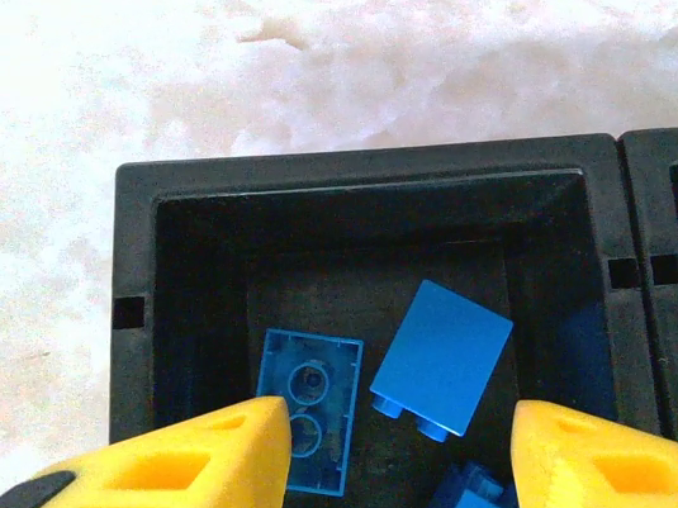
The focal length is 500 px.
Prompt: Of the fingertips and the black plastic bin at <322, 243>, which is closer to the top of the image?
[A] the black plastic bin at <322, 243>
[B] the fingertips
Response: A

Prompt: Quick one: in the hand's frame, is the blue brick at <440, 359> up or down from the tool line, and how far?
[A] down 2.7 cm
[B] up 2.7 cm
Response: A

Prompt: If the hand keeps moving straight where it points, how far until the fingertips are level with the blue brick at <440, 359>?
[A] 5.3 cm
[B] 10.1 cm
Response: A

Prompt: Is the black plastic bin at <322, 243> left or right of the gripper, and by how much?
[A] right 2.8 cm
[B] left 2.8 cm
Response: B

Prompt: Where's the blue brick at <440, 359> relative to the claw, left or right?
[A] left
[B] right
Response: B

